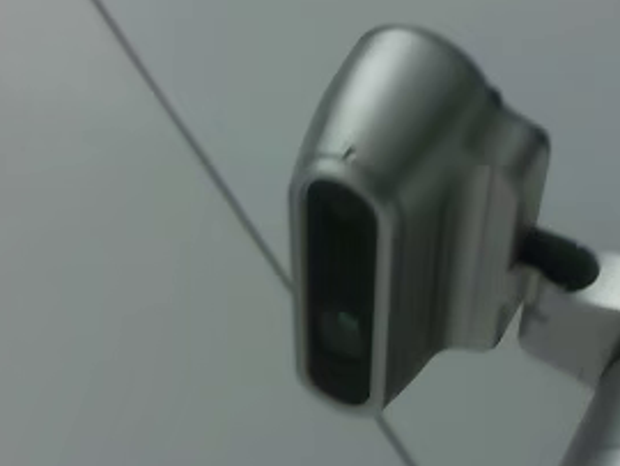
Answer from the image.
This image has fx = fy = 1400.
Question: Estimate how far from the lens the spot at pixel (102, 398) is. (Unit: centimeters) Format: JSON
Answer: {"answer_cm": 57.7}

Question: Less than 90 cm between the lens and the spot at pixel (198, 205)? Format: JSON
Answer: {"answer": true}

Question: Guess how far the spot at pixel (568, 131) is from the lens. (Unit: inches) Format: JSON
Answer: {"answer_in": 31.8}

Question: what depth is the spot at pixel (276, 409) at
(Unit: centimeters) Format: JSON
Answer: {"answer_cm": 60.8}

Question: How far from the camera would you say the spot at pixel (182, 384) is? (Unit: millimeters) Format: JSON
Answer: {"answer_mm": 598}

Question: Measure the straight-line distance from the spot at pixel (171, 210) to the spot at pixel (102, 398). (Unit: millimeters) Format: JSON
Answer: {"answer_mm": 116}

